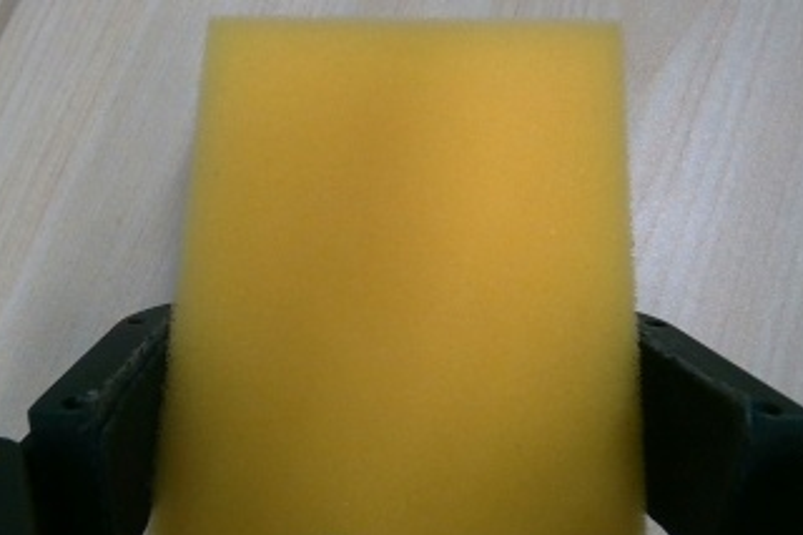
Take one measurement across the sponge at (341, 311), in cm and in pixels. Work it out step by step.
Physical span ≈ 6.7 cm
Endpoints: (176, 311), (633, 311)
Span in pixels = 633 − 176 = 457 px
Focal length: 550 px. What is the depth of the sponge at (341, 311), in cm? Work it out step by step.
Depth = focal length × physical span / span in pixels = 550 × 6.7 / 457 = 8.1 cm
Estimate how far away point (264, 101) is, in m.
0.083
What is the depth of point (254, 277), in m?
0.078
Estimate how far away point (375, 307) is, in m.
0.077
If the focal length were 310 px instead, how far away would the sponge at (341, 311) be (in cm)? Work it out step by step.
Depth = focal length × physical span / span in pixels = 310 × 6.7 / 457 = 4.5 cm
